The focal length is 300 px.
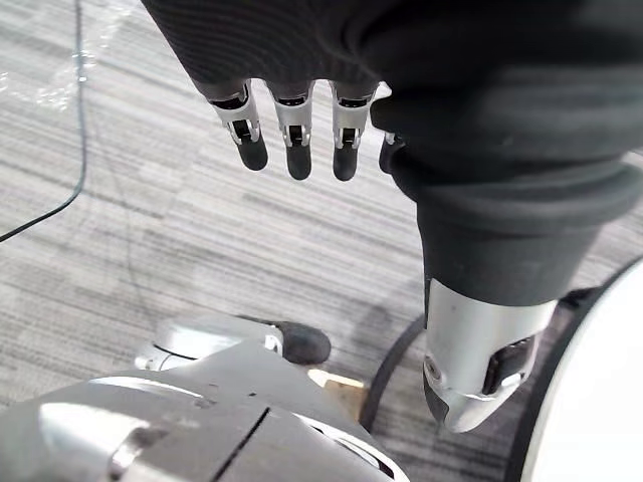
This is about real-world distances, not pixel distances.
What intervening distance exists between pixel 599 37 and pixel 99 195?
721mm

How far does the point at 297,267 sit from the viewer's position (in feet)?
1.93

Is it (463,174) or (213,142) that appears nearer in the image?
(463,174)

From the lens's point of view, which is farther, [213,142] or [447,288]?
[213,142]

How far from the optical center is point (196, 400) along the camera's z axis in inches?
4.38

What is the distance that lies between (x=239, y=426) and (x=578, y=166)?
0.11 metres

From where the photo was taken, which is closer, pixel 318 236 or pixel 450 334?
pixel 450 334

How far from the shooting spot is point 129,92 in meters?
0.63

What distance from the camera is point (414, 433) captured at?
0.53 metres

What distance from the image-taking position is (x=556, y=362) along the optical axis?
28.4 centimetres

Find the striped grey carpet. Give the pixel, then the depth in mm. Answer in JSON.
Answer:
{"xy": [121, 241], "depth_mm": 564}

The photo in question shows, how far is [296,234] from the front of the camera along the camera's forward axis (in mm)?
608

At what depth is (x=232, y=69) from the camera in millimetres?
90

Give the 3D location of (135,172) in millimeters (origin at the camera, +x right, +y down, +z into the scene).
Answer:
(-383, -152, 597)

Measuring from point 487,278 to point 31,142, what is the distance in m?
0.82

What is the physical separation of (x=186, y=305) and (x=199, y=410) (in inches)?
19.38

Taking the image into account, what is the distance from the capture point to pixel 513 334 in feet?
0.23

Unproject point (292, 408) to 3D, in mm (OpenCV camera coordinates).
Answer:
(-16, 68, 131)
